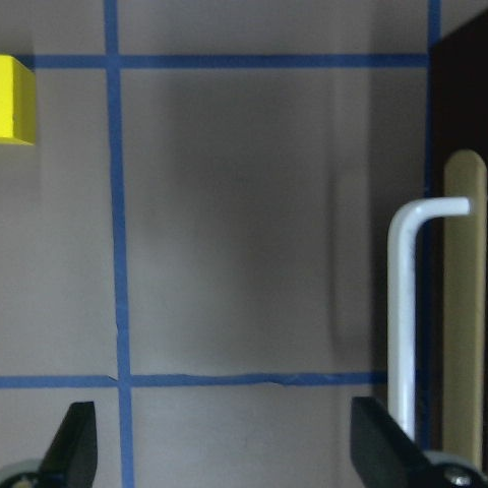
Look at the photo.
(1) Suppose the picture is shown in a mirror. Does the white handle then appear on the right?
Solution: no
(2) Tapping the white handle on its right edge sends it which way, toward the centre or away from the centre of the image?
Solution: toward the centre
